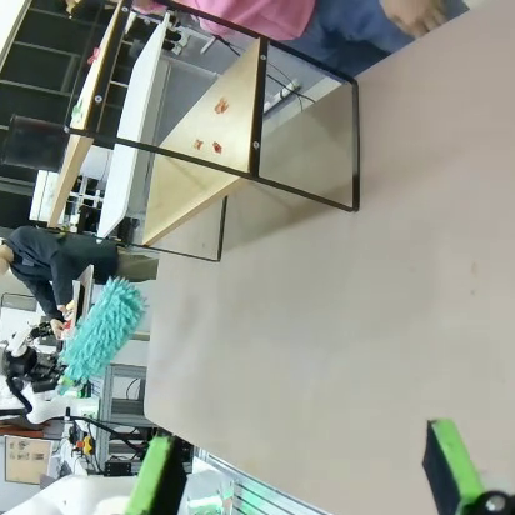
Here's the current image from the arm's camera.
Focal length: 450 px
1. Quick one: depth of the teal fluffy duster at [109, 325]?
90.1 centimeters
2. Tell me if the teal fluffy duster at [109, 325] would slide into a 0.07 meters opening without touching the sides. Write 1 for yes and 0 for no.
0
